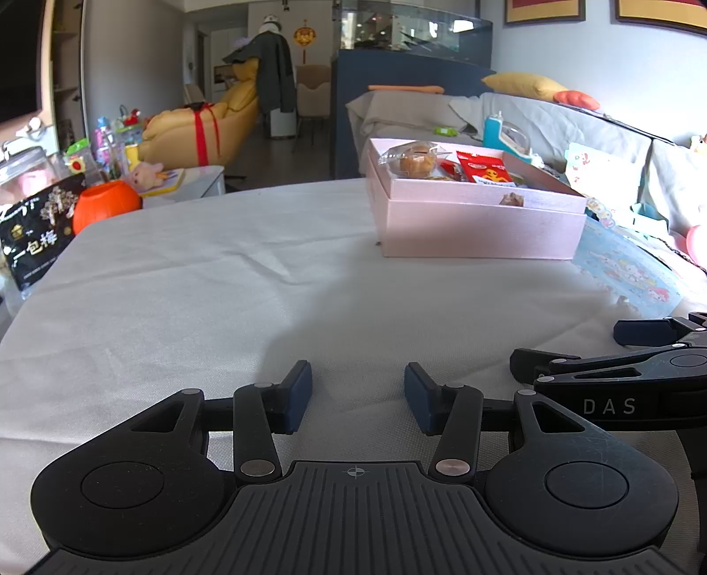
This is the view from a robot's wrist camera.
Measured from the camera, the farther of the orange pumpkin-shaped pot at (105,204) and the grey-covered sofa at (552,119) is the grey-covered sofa.
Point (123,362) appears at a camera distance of 16.3 centimetres.
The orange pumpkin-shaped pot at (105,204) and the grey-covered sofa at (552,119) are 149.9 centimetres apart.
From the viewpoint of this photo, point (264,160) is 271.7 centimetres away.
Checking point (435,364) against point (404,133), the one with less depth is point (435,364).
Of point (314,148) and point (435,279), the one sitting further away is point (314,148).
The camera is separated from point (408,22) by 150.6 centimetres.
